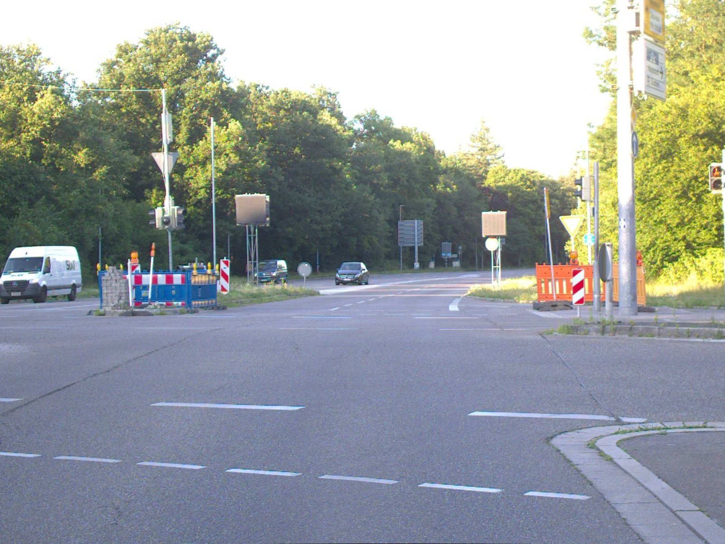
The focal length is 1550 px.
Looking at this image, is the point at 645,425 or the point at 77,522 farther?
the point at 645,425

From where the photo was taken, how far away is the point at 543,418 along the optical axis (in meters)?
13.0

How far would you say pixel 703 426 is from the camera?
12496 millimetres

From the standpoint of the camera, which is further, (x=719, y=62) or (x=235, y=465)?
(x=719, y=62)

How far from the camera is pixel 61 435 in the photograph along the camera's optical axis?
40.6ft

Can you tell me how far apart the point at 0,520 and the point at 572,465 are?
153 inches

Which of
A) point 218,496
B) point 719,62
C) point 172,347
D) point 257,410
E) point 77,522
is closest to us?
point 77,522

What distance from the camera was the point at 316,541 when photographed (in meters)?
7.97

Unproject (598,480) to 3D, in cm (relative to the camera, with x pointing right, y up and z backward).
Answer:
(151, -133, -992)

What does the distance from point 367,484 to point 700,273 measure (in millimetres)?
50745

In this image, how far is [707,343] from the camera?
2154cm

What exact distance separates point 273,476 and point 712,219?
50907mm

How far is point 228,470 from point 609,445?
2.98 metres

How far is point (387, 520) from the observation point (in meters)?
8.47

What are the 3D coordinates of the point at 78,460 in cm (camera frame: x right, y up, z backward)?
(-198, -131, -1088)

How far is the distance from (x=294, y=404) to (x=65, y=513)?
585 cm

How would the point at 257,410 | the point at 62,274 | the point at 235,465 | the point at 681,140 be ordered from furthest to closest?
1. the point at 62,274
2. the point at 681,140
3. the point at 257,410
4. the point at 235,465

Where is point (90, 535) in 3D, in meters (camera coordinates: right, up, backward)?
(-1.43, -1.37, -8.17)

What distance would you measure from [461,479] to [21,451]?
3.50 m

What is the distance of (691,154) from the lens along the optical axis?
200 ft

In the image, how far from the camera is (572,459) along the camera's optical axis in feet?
35.4

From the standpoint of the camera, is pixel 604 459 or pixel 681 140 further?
pixel 681 140

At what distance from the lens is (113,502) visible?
9119 mm
